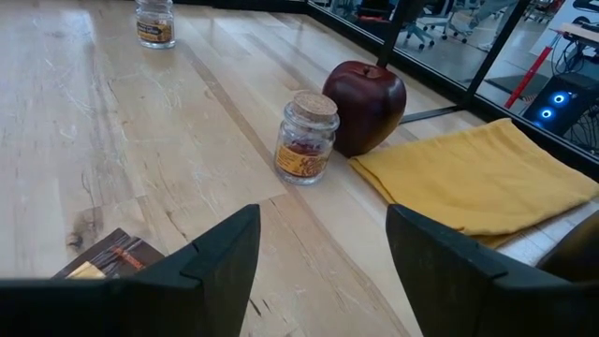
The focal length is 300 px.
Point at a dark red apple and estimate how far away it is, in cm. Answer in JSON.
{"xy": [365, 88], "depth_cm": 22.3}
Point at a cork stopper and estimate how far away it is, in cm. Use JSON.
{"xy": [314, 106], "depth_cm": 20.7}
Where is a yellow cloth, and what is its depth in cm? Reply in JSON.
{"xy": [474, 177], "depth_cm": 27.4}
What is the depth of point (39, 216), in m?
0.17
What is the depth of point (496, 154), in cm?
31.3
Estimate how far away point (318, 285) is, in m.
0.17
